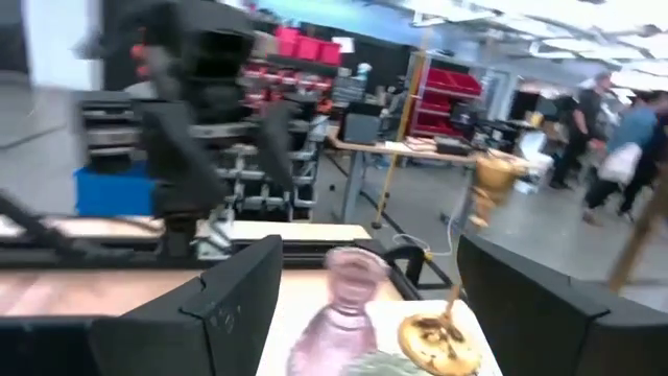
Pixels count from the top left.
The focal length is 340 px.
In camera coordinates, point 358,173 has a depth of 103.1 in.
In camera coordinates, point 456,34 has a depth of 183.6 in.
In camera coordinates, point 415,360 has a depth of 10.1 in.
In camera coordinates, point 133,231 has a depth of 23.8 in.
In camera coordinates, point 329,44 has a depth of 80.9 in.
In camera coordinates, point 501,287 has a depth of 3.2 in.
